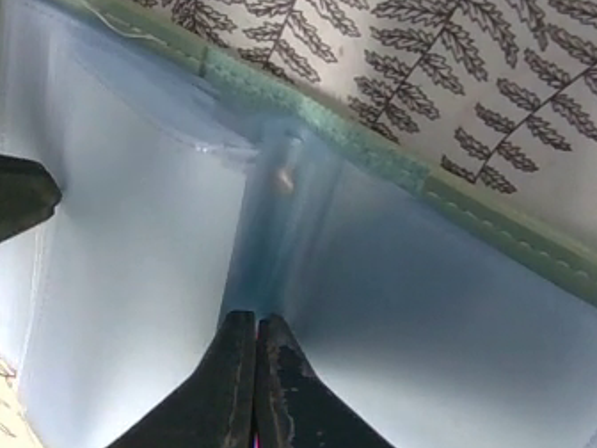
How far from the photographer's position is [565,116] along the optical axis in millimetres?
110

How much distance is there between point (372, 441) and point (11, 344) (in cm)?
14.1

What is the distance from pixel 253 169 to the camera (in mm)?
137

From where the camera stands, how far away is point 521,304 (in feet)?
0.408

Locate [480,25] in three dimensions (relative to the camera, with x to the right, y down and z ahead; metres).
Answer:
(0.026, -0.028, 0.111)

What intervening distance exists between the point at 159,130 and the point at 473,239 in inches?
2.37

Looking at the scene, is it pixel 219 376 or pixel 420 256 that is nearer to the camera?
pixel 219 376

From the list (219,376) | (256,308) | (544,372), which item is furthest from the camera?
(256,308)

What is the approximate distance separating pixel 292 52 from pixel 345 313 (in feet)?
0.158

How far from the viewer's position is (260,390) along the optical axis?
0.344ft

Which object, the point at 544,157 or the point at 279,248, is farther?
the point at 279,248

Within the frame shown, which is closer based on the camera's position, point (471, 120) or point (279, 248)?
point (471, 120)

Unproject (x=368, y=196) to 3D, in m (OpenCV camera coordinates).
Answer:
(0.012, -0.005, 0.130)

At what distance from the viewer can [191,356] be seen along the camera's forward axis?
0.159 meters

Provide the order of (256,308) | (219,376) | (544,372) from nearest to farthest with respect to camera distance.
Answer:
(219,376) < (544,372) < (256,308)

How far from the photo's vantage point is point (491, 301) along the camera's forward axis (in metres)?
0.127

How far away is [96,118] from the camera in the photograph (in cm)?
14.9

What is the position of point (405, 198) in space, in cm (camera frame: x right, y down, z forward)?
(1.7, -0.4, 12.7)

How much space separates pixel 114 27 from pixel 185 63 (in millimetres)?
17

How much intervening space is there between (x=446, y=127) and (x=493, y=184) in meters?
0.011

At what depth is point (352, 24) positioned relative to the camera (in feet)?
0.394

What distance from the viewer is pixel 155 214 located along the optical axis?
15.1 cm
